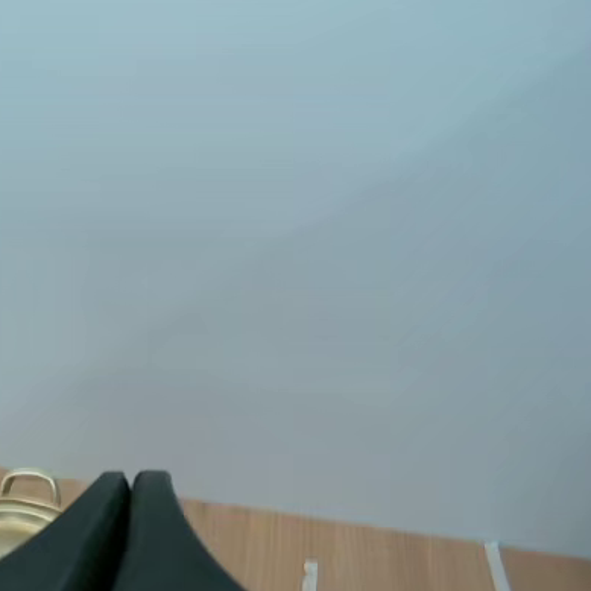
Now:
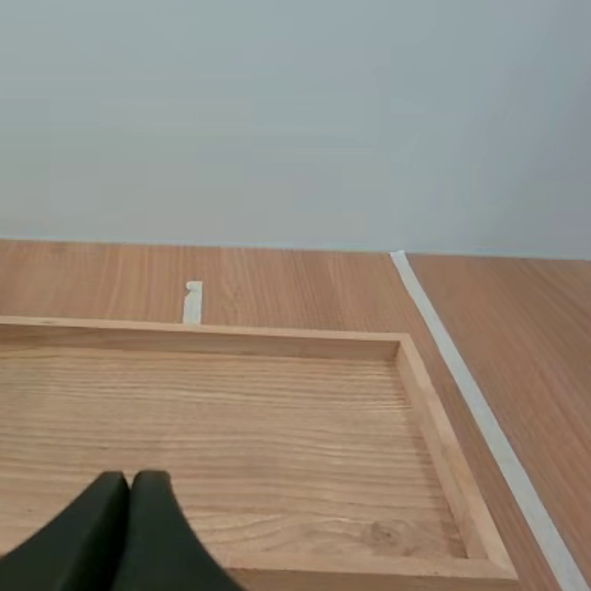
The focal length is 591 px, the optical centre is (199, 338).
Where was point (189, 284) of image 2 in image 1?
[306, 566]
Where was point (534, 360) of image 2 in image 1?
out of view
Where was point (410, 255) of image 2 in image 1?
[503, 550]
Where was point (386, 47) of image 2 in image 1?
[483, 402]
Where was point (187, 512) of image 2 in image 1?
out of view
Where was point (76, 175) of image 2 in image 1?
[222, 458]
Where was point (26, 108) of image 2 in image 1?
[191, 411]
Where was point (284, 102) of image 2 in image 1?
[396, 429]
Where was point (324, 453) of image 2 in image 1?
out of view
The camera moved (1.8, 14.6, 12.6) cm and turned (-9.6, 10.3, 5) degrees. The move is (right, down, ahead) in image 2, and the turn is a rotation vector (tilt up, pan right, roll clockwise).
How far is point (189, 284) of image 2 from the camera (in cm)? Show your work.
In image 1: (306, 566)
Lens distortion: small
With the camera's turn undone = (306, 566) rotated by (9.6, -10.3, -5) degrees = (210, 450)
Parallax in y = 450 - 284 = 166 px
Pixels from centre = 450 - 338 = 112 px
Depth = (focal length × move down - pixels from centre × move ahead) / parallax = (591 × 14.6 - 112 × 12.6) / 166 = (8628.6 - 1411.2) / 166 = 7217.4 / 166 = 43.5 cm
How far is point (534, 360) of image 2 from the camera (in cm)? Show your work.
In image 1: out of view, so can't triangulate
Depth by eye ≈ 36.6 cm
